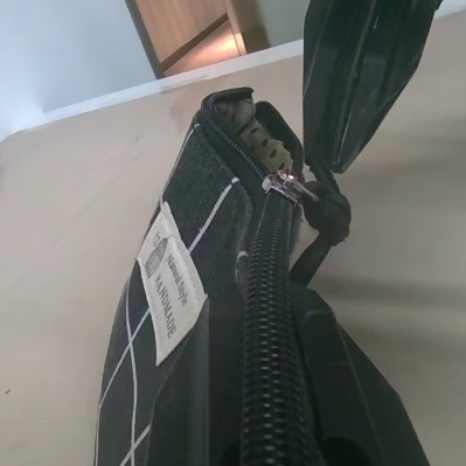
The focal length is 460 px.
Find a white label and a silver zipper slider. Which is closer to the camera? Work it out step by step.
White label: pixel (175, 297), depth ≈ 12.9 cm
Silver zipper slider: pixel (279, 181), depth ≈ 10.6 cm
Depths: 10.6 < 12.9
Closer to the camera: silver zipper slider
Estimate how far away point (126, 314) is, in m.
0.161
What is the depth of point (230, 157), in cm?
12.1
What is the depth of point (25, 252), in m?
0.359
